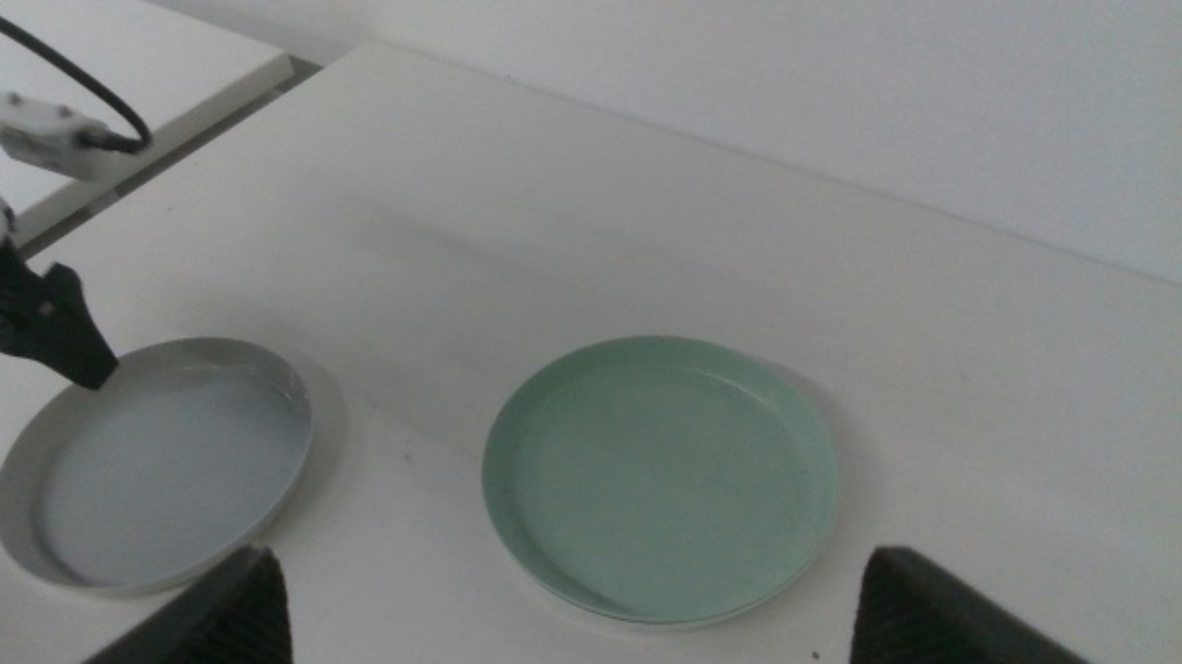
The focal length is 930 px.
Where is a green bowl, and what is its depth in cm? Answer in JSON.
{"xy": [661, 473], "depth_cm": 50.9}
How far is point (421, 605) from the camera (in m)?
0.47
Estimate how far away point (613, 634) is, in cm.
45.0
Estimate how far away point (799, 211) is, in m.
0.65
